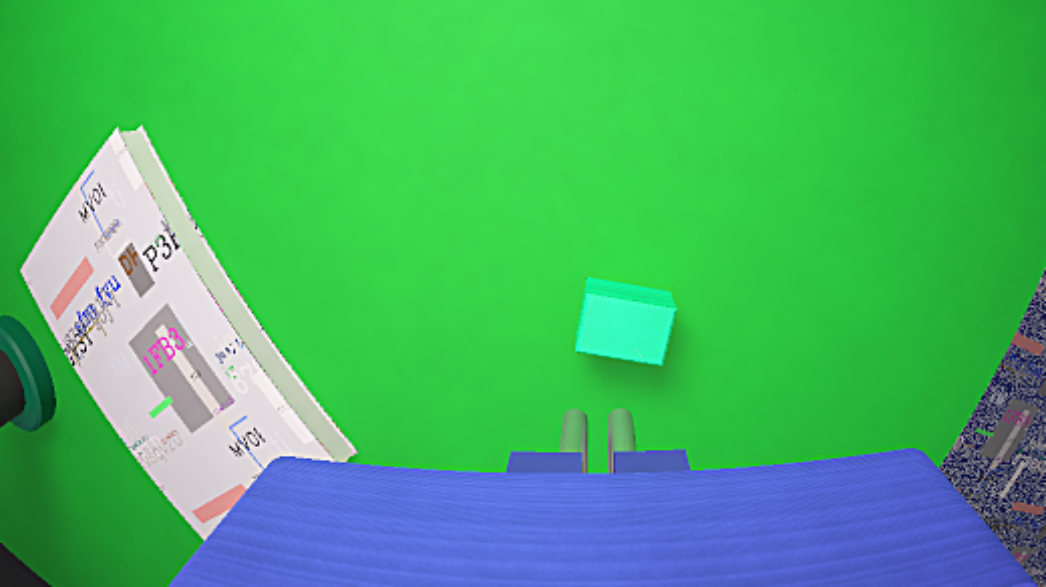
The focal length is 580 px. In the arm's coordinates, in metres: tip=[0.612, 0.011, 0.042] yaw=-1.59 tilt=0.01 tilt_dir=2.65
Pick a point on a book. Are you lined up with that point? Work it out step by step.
Book: pixel (169, 338)
Spot straight below the gripper: (597, 348)
Offset right in the image ≈ -0.227 m
Offset up in the image ≈ -0.006 m
Image right, in the arm's axes = (cos(yaw), sin(yaw)) = (cos(-1.59), sin(-1.59)) = (-0.019, -1.000)
Image up, in the arm's axes = (-sin(yaw), cos(yaw)) = (1.000, -0.019)
Move = offset right × image right + offset up × image up = -0.227 × (-0.019, -1.000) + (-0.006) × (1.000, -0.019) = (-0.002, 0.227) m
Target = tip + move = (0.612, 0.011) + (-0.002, 0.227) = (0.610, 0.238) m
Length of the move = √((-0.002)² + 0.227²) = 0.227 m
Lined up (within 0.02 m)? 0.227 ≥ 0.02, so no
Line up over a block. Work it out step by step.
Block: pixel (624, 322)
Spot straight below the gripper: (597, 348)
Offset right in the image ≈ 0.011 m
Offset up in the image ≈ 0.011 m
Image right, in the arm's axes = (cos(yaw), sin(yaw)) = (cos(-1.59), sin(-1.59)) = (-0.019, -1.000)
Image up, in the arm's axes = (-sin(yaw), cos(yaw)) = (1.000, -0.019)
Move = offset right × image right + offset up × image up = 0.011 × (-0.019, -1.000) + 0.011 × (1.000, -0.019) = (0.011, -0.011) m
Target = tip + move = (0.612, 0.011) + (0.011, -0.011) = (0.623, 0.000) m
Length of the move = √(0.011² + (-0.011)²) = 0.016 m
Lined up before moving (within 0.02 m)? 0.016 < 0.02, so yes
